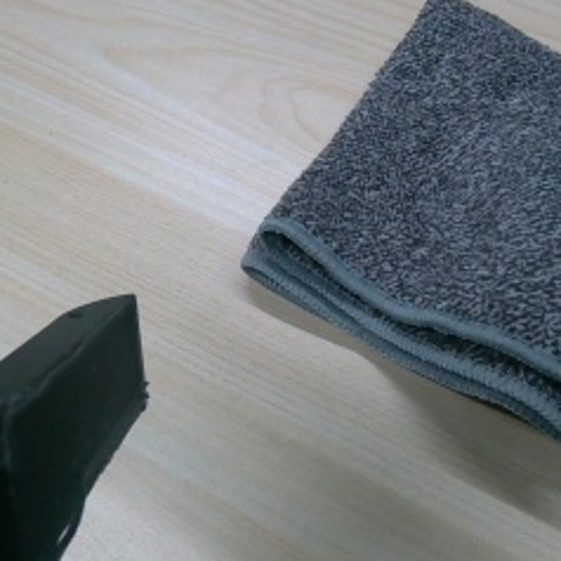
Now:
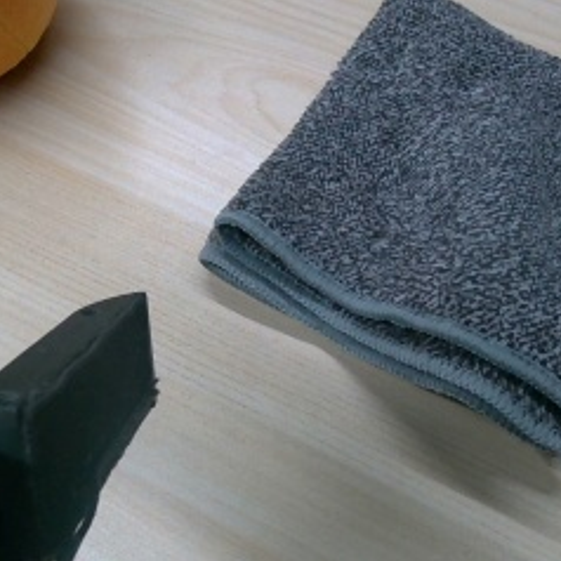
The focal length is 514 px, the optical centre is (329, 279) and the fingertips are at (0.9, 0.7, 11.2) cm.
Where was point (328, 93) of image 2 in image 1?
[367, 102]
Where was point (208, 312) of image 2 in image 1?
[249, 317]
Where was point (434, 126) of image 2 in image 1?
[473, 135]
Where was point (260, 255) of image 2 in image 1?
[302, 262]
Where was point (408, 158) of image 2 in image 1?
[446, 167]
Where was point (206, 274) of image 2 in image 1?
[246, 280]
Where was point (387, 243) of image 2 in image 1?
[427, 251]
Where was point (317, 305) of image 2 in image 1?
[357, 311]
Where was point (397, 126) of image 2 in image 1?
[435, 135]
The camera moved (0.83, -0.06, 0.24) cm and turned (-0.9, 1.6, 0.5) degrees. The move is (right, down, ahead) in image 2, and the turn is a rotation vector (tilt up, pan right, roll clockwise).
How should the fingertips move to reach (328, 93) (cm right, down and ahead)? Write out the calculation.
Match in image 1: (367, 102)
Lens distortion: small
Without the rotation = (367, 102) rotated by (0.9, -1.6, -0.5) degrees = (351, 93)
Shift in x = 351 − 328 = 23 px
Pixels from centre = 351 − 329 = 22 px
Depth = (focal length × move right − pixels from centre × move ahead) / shift = (514 × 0.83 − 22 × 0.24) / 23 = (426.62 − 5.28) / 23 = 421.34 / 23 = 18.3 cm
Right of the camera = (x − centre x) × depth / focal length = (328 − 329) × 18.3 / 514 = 0.0 cm
Down from the camera = (y − centre y) × depth / focal length = (93 − 279) × 18.3 / 514 = -6.6 cm
Offset = (right, down, depth) − fingertips = (0.0, -6.6, 18.3) − (0.9, 0.7, 11.2) = (-0.9, -7.3, 7.1) cm
Would closing now pinch that exact spot? no
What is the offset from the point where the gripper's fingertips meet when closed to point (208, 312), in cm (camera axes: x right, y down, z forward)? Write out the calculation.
Match in image 1: (249, 317)
Lens distortion: small
Without the rotation = (249, 317) rotated by (0.9, -1.6, -0.5) degrees = (235, 310)
Shift in x = 235 − 208 = 27 px
Pixels from centre = 235 − 329 = -94 px
Depth = (focal length × move right − pixels from centre × move ahead) / shift = (514 × 0.83 − (-94) × 0.24) / 27 = (426.62 − (-22.56)) / 27 = 449.18 / 27 = 16.6 cm
Right of the camera = (x − centre x) × depth / focal length = (208 − 329) × 16.6 / 514 = -3.9 cm
Down from the camera = (y − centre y) × depth / focal length = (312 − 279) × 16.6 / 514 = 1.1 cm
Offset = (right, down, depth) − fingertips = (-3.9, 1.1, 16.6) − (0.9, 0.7, 11.2) = (-4.8, 0.4, 5.4) cm
Would closing now pinch that exact spot? no
